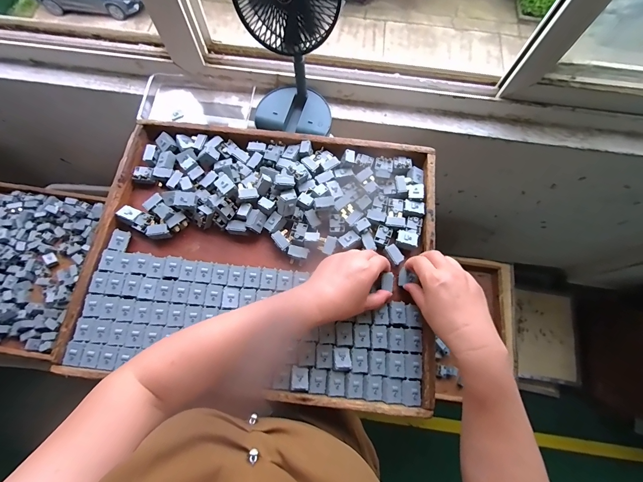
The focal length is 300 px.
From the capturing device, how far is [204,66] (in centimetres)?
67.9

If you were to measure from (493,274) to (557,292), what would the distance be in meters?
0.757

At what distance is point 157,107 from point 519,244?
4.335 ft

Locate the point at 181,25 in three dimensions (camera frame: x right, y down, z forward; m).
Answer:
(-0.275, -0.425, 0.597)

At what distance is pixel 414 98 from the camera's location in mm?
660

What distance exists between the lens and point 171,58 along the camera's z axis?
0.673 m

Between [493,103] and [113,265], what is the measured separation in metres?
0.775

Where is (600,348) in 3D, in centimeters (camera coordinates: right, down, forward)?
(125.3, 48.5, 136.1)

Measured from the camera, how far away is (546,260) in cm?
132.2

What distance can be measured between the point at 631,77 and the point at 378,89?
0.491 metres

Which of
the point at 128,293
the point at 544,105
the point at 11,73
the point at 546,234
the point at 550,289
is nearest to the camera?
the point at 128,293

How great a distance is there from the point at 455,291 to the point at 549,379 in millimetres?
1461

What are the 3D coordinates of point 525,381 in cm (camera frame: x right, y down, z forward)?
(93.3, 64.2, 138.6)

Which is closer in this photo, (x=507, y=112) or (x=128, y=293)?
(x=128, y=293)

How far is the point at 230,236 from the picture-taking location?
485 mm

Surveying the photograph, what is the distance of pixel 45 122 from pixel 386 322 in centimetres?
138.2

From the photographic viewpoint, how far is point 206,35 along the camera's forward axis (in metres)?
0.671

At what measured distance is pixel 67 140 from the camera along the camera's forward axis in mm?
1160

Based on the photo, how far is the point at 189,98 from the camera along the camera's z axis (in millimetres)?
739

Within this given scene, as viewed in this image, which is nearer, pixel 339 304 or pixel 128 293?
pixel 339 304

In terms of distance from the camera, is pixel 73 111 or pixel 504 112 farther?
pixel 73 111

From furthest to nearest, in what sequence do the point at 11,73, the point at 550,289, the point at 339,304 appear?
the point at 550,289
the point at 11,73
the point at 339,304

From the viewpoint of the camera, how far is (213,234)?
0.487 m
